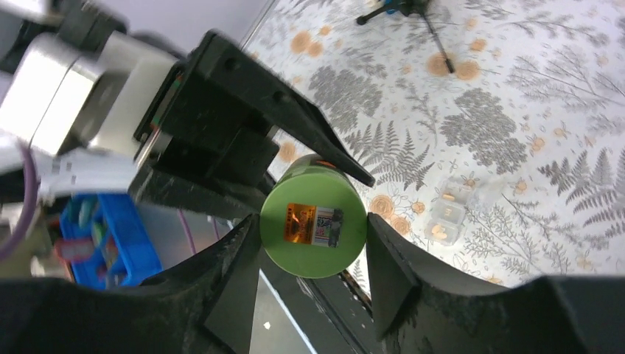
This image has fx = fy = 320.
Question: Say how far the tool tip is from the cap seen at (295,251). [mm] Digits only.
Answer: 17

